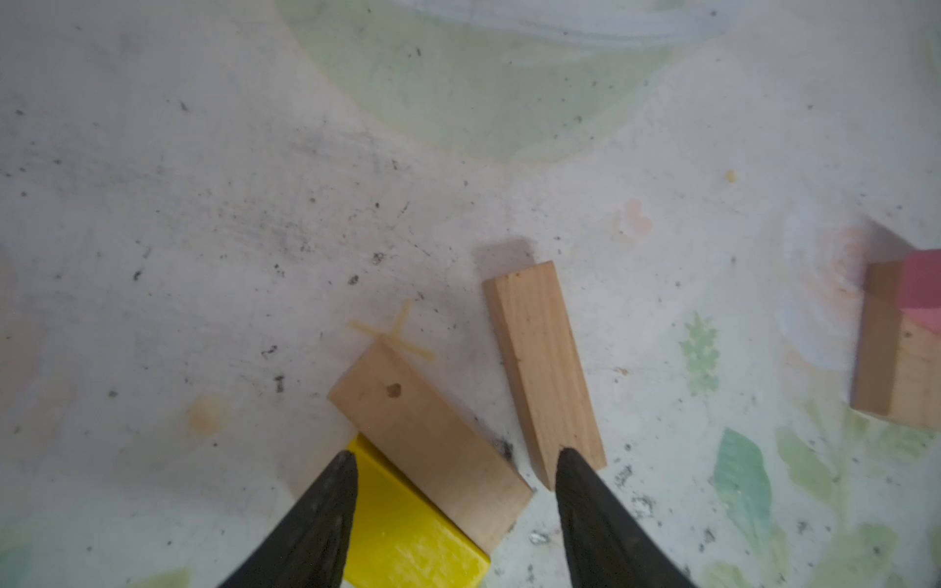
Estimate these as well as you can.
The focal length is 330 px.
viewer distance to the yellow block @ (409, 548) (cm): 10.8
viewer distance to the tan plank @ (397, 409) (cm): 10.9
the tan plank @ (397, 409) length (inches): 3.0
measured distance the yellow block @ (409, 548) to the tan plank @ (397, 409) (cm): 4.2
